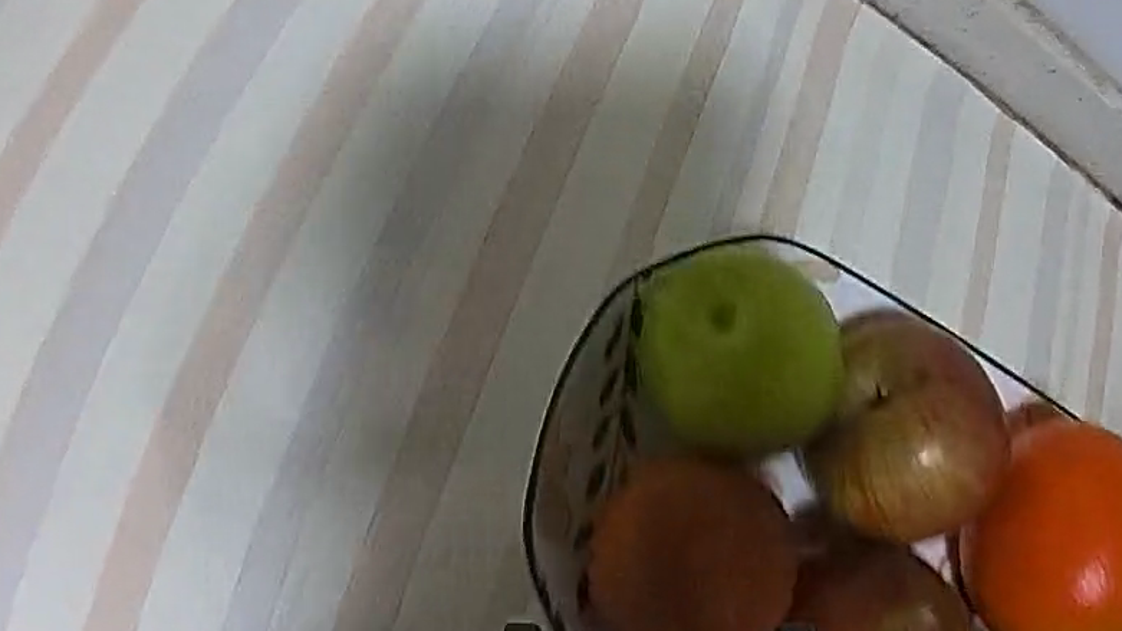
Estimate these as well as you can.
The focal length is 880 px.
**If arms enter from the left and right edges of the photo and the nearer arm always does the grasp, should the right arm take the green apple?**
yes

**Does the green apple appear somewhere other than right of the photo's centre?**
no

